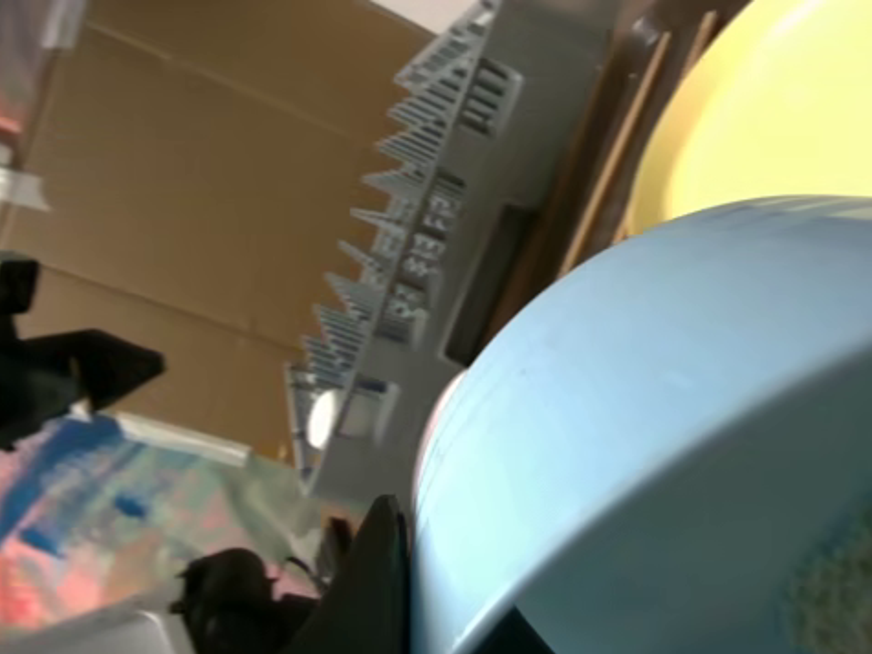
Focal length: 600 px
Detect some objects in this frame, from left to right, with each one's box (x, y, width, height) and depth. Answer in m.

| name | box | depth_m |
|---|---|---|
| brown cardboard panel | [0, 29, 370, 317] | 0.959 |
| brown cardboard panel | [92, 0, 339, 141] | 0.991 |
| gray dish rack | [286, 0, 320, 502] | 0.490 |

